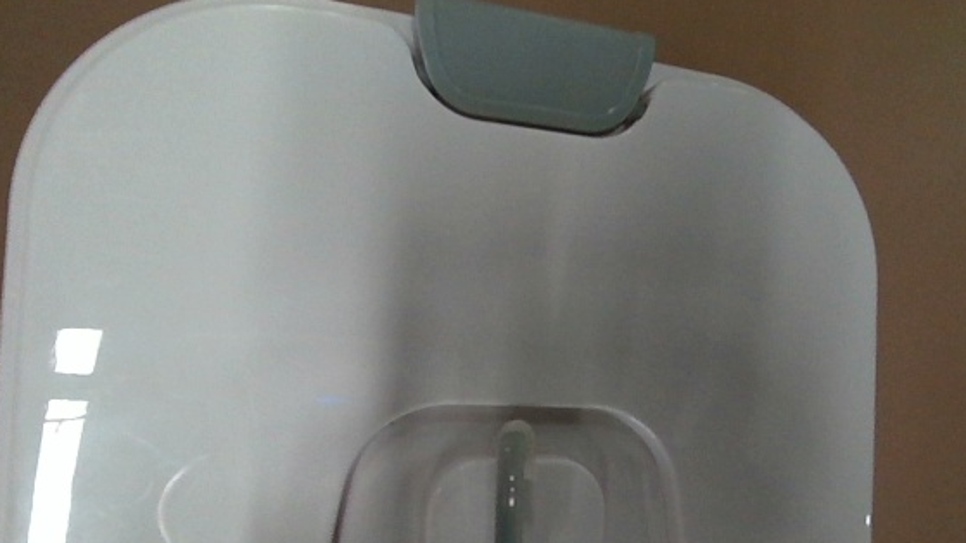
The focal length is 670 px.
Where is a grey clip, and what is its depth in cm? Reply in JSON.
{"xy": [498, 61], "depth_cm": 17.6}
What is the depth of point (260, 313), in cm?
17.0
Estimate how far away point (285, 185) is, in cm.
17.0
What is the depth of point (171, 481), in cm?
16.1
